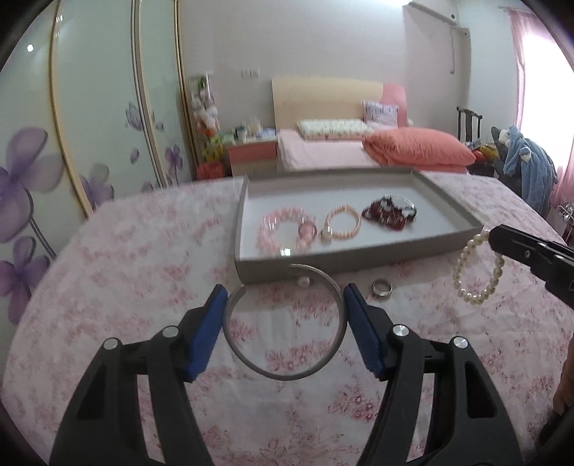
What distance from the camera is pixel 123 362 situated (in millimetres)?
53

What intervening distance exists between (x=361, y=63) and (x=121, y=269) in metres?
2.552

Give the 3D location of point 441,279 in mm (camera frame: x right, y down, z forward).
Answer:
(174, 51, 199)

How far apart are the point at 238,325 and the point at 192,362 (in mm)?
122

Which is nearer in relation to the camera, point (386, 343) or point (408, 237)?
point (386, 343)

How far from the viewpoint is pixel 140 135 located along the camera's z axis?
1094 mm

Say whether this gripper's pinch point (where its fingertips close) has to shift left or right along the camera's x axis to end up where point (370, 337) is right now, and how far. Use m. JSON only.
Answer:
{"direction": "right", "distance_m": 0.033}

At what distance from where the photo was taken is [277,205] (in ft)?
1.097

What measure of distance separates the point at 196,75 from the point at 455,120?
3.213m

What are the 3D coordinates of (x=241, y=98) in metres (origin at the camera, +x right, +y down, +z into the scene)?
(-0.442, -1.342, 1.857)

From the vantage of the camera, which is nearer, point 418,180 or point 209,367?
point 209,367

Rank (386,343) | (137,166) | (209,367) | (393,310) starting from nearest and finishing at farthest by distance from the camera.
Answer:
(386,343) → (209,367) → (393,310) → (137,166)

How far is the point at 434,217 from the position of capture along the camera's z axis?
29.2 cm

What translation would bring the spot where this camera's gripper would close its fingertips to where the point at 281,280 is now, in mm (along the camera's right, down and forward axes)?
(-5, 12, 88)

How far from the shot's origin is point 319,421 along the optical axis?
4.33 inches

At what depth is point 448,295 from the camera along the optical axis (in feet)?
0.590

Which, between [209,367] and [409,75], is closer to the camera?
[209,367]

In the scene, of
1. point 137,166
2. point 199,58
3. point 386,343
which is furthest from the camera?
point 199,58

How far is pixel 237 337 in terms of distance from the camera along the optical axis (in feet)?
0.555

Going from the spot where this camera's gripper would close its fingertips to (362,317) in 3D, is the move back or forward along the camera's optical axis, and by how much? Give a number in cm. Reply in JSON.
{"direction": "back", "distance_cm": 4.3}

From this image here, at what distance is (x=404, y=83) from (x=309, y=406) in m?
2.845

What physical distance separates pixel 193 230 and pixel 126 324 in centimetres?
16.5

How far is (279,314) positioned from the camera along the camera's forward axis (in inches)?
7.38

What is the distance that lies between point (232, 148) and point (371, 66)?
1732mm

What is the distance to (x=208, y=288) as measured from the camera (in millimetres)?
214

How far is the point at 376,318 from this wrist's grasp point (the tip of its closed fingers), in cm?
6.1

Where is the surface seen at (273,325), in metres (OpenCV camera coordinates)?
(-0.011, 0.079, 0.178)
